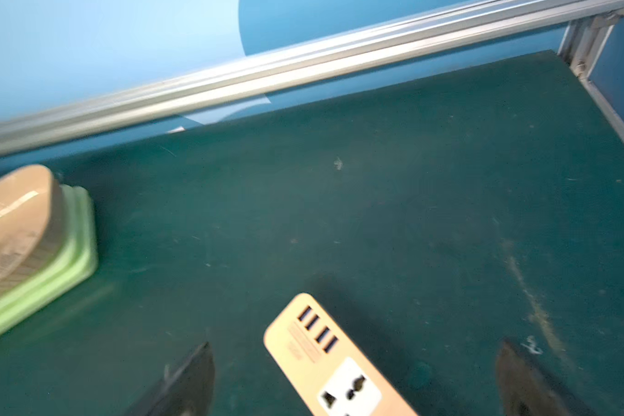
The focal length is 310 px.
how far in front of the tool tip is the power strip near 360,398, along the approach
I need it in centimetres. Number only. 6.8
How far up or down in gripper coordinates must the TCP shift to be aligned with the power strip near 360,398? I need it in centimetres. 12.9 down
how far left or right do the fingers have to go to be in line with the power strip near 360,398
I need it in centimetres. 0.7 right
